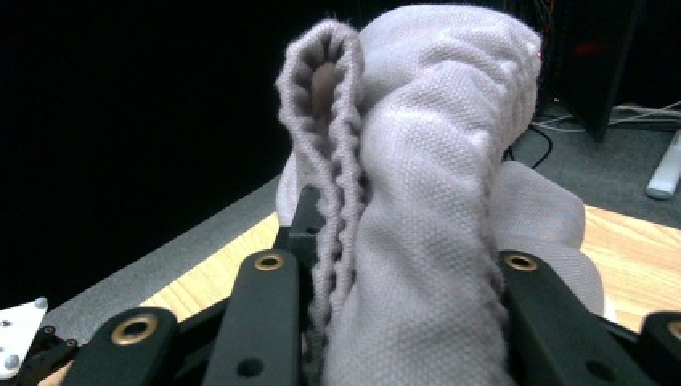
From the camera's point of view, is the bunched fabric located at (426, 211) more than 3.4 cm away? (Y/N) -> Y
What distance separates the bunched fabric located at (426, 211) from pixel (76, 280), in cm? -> 130.8
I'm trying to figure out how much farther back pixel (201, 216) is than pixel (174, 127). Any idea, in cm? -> 17.0
